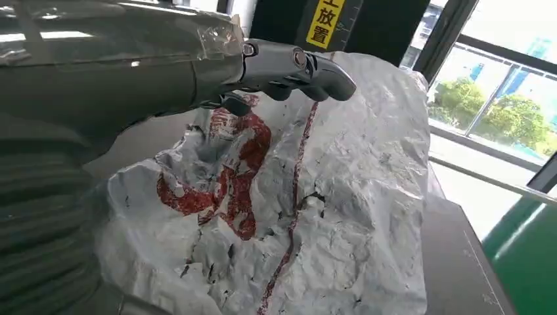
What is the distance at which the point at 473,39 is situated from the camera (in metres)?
1.773

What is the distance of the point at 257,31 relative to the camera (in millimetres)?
247

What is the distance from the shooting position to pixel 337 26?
0.234 meters

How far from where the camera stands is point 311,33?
0.240 meters

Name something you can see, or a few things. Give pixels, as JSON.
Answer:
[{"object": "parcel", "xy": [329, 217]}]

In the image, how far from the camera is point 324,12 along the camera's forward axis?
0.754 feet

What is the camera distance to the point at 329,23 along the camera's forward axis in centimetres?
23.4

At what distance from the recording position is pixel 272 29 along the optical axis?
24.2 centimetres
